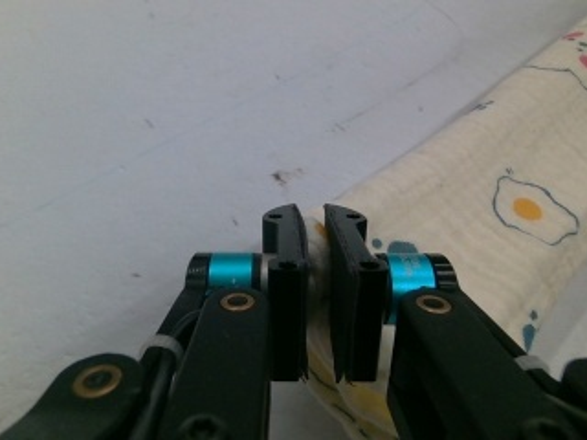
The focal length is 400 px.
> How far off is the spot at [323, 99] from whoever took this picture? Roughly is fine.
19 centimetres.
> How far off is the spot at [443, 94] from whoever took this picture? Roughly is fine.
21 centimetres.
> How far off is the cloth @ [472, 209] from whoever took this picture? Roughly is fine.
16 centimetres.
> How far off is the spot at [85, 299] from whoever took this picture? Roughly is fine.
12 centimetres.
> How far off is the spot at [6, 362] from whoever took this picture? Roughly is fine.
11 centimetres.
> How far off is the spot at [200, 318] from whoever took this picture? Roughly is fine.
6 centimetres.
